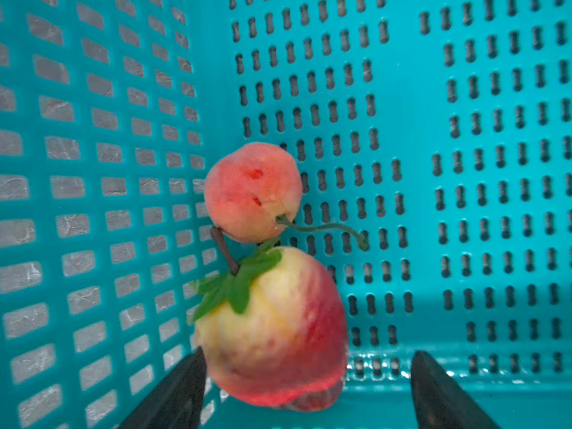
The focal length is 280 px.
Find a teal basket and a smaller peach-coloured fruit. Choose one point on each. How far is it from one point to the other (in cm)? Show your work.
Teal basket: at (499, 184), depth ≈ 12.7 cm
Smaller peach-coloured fruit: at (253, 192), depth ≈ 11.0 cm
Difference across the image ≈ 11.0 cm
Depth difference = 12.7 - 11.0 = 1.7 cm
Straight-line distance = √(difference across the image² + depth difference²) = √(11.0² + 1.7²) = 11.1 cm
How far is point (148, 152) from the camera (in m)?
0.110
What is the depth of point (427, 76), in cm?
12.7
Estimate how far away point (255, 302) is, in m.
0.097
